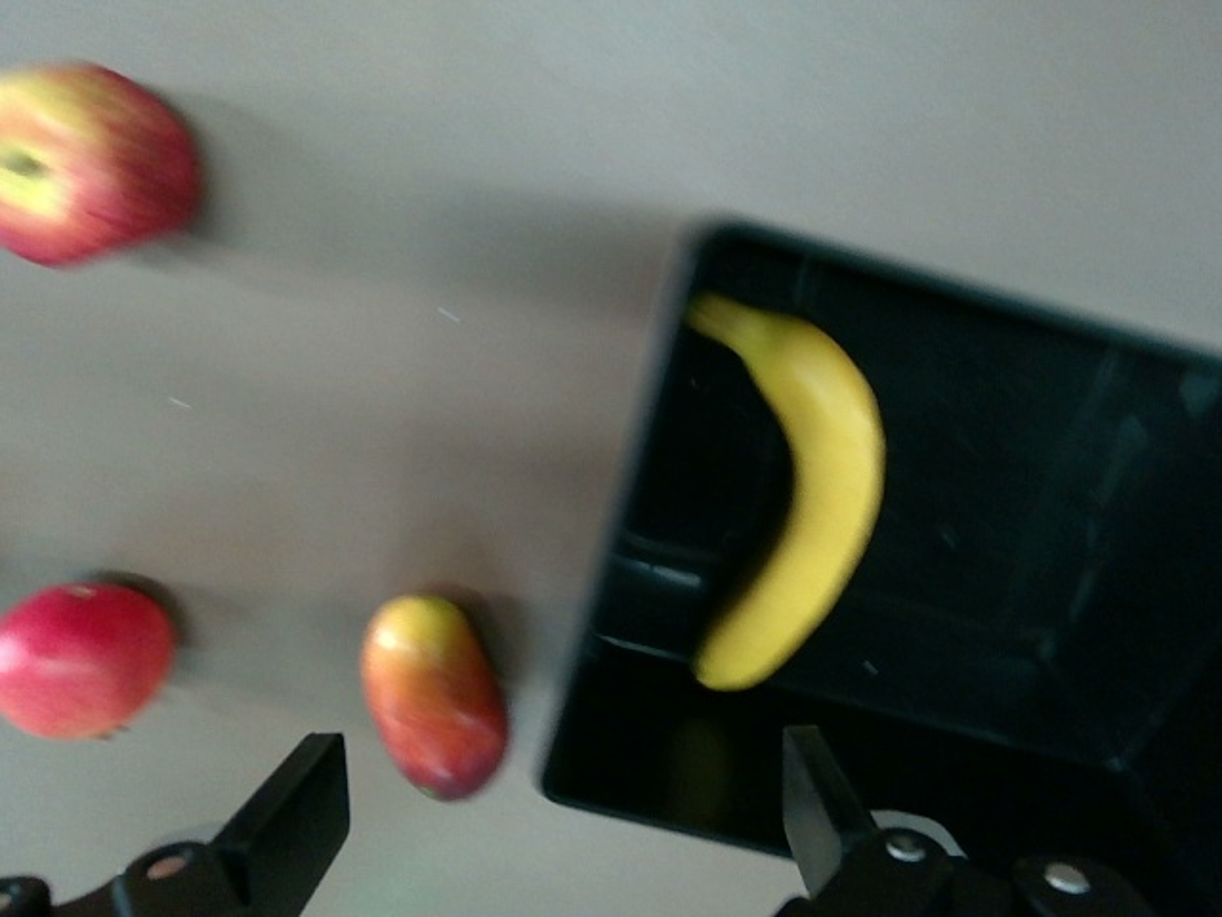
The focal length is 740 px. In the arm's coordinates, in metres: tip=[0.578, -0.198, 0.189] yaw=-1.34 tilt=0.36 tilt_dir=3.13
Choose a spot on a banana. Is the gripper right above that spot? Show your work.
Banana: at (821, 400)
Going straight down, the gripper lands at: (631, 421)
Error right in the picture ≈ 0.079 m
Error up in the picture ≈ 0.023 m
Picture right, in the arm's axes = (cos(yaw), sin(yaw)) = (cos(-1.34), sin(-1.34)) = (0.229, -0.973)
Picture up, in the arm's axes = (-sin(yaw), cos(yaw)) = (0.973, 0.229)
Move = error right × picture right + error up × picture up = 0.079 × (0.229, -0.973) + 0.023 × (0.973, 0.229) = (0.040, -0.072) m
Target = tip + move = (0.578, -0.198) + (0.040, -0.072) = (0.618, -0.270) m
Length of the move = √(0.040² + (-0.072)²) = 0.082 m
Lined up (within 0.02 m)? 0.082 ≥ 0.02, so no
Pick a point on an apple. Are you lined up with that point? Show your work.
Apple: at (100, 163)
Going straight down, the gripper lands at: (631, 421)
Error right in the picture ≈ -0.181 m
Error up in the picture ≈ 0.117 m
Picture right, in the arm's axes = (cos(yaw), sin(yaw)) = (cos(-1.34), sin(-1.34)) = (0.229, -0.973)
Picture up, in the arm's axes = (-sin(yaw), cos(yaw)) = (0.973, 0.229)
Move = error right × picture right + error up × picture up = -0.181 × (0.229, -0.973) + 0.117 × (0.973, 0.229) = (0.072, 0.203) m
Target = tip + move = (0.578, -0.198) + (0.072, 0.203) = (0.650, 0.005) m
Length of the move = √(0.072² + 0.203²) = 0.215 m
Lined up (within 0.02 m)? 0.215 ≥ 0.02, so no
